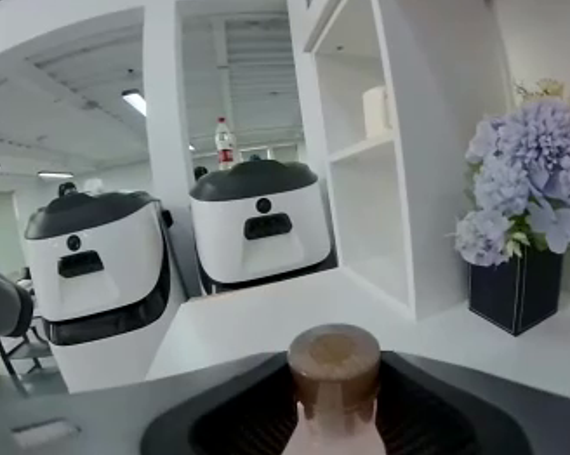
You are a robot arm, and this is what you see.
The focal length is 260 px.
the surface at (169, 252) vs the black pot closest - The black pot
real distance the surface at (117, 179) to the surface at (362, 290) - 544.2 cm
